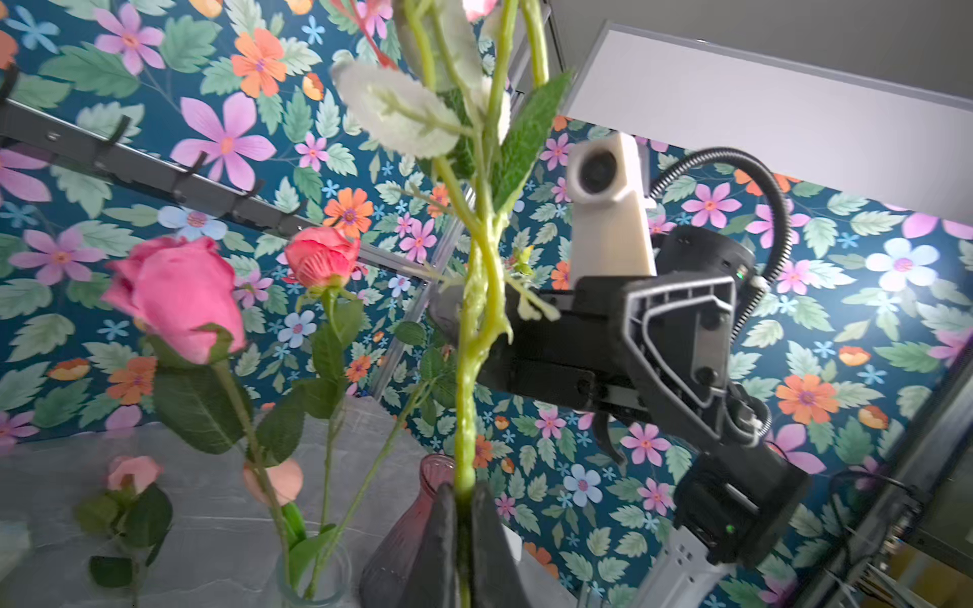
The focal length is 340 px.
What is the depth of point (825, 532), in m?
0.634
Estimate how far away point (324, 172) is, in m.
0.636
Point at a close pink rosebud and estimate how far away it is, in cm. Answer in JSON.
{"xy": [322, 254], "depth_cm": 22.4}
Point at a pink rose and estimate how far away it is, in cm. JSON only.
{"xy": [174, 288], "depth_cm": 15.4}
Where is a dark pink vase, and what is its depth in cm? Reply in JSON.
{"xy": [386, 571], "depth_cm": 51.2}
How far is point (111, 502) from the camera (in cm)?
42.7
